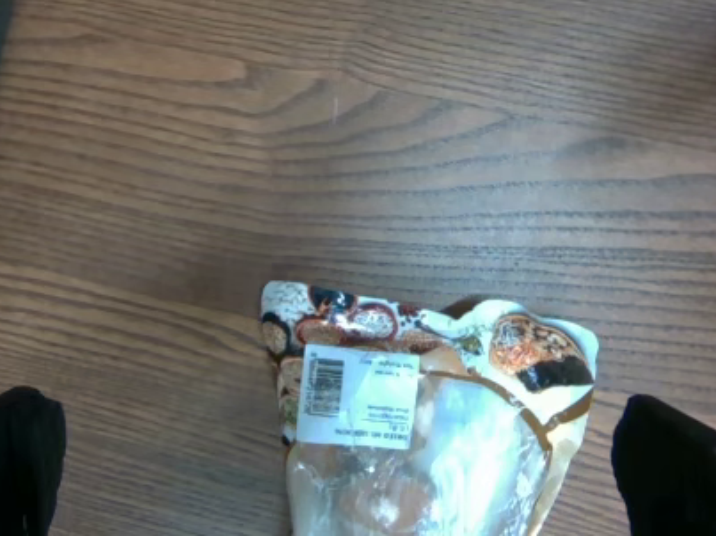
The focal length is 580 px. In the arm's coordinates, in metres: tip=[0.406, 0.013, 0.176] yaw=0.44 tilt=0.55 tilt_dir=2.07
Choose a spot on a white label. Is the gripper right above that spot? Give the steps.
White label: at (358, 384)
Going straight down, the gripper lands at: (344, 330)
Error right in the image ≈ 0.006 m
Error up in the image ≈ -0.022 m
Image right, in the arm's axes = (cos(yaw), sin(yaw)) = (cos(0.44), sin(0.44)) = (0.905, 0.426)
Image up, in the arm's axes = (-sin(yaw), cos(yaw)) = (-0.426, 0.905)
Move = error right × image right + error up × image up = 0.006 × (0.905, 0.426) + (-0.022) × (-0.426, 0.905) = (0.015, -0.017) m
New position = tip + move = (0.406, 0.013) + (0.015, -0.017) = (0.421, -0.004) m
Length of the move = √(0.015² + (-0.017)²) = 0.023 m
Lined up (within 0.02 m)? 0.023 ≥ 0.02, so no
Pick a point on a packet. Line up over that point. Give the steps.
Packet: at (432, 402)
Going straight down, the gripper lands at: (344, 330)
Error right in the image ≈ 0.038 m
Error up in the image ≈ -0.030 m
Image right, in the arm's axes = (cos(yaw), sin(yaw)) = (cos(0.44), sin(0.44)) = (0.905, 0.426)
Image up, in the arm's axes = (-sin(yaw), cos(yaw)) = (-0.426, 0.905)
Move = error right × image right + error up × image up = 0.038 × (0.905, 0.426) + (-0.030) × (-0.426, 0.905) = (0.047, -0.011) m
New position = tip + move = (0.406, 0.013) + (0.047, -0.011) = (0.453, 0.002) m
Length of the move = √(0.047² + (-0.011)²) = 0.048 m
Already lined up (within 0.02 m)? 0.048 ≥ 0.02, so no
